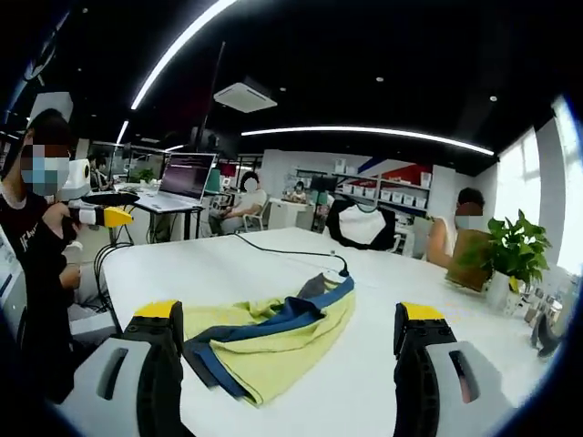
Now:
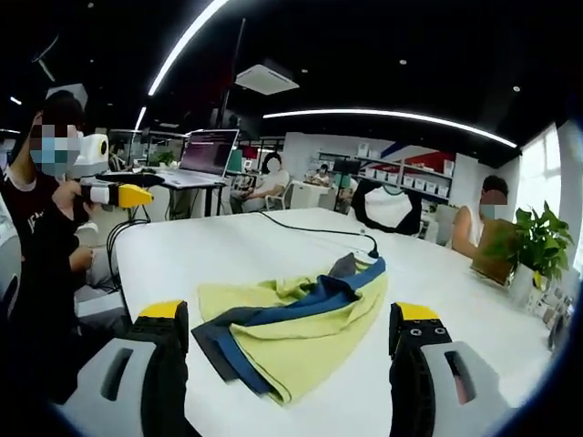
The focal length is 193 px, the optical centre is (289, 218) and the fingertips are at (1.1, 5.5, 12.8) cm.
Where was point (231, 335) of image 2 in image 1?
[211, 349]
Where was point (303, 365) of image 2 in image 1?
[273, 374]
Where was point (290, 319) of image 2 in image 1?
[261, 335]
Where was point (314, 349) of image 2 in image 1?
[282, 361]
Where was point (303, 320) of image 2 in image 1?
[273, 337]
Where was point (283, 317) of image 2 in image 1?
[255, 334]
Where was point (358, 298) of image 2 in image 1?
[323, 316]
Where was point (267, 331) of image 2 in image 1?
[241, 346]
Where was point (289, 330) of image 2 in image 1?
[260, 345]
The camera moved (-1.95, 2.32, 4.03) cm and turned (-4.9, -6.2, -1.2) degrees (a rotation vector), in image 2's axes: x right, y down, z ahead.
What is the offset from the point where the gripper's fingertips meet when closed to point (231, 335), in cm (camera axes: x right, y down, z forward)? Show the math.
Match in image 1: (211, 349)
Lens distortion: too large to triangulate
Depth by eye ≈ 19.5 cm
Right of the camera ≈ -7.0 cm
Down from the camera ≈ 14.3 cm
Offset = (right, down, depth) - fingertips = (-7.0, 14.3, 19.5) - (1.1, 5.5, 12.8) = (-8.1, 8.8, 6.7) cm
If I closed now, would that point be between the fingertips? no
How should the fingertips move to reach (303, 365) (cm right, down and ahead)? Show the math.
Match in image 1: (273, 374)
Lens distortion: too large to triangulate
Depth by eye ≈ 17.2 cm
Right of the camera ≈ 1.6 cm
Down from the camera ≈ 16.9 cm
Offset = (right, down, depth) - fingertips = (1.6, 16.9, 17.2) - (1.1, 5.5, 12.8) = (0.5, 11.4, 4.4) cm
If I closed now, would that point be between the fingertips? no
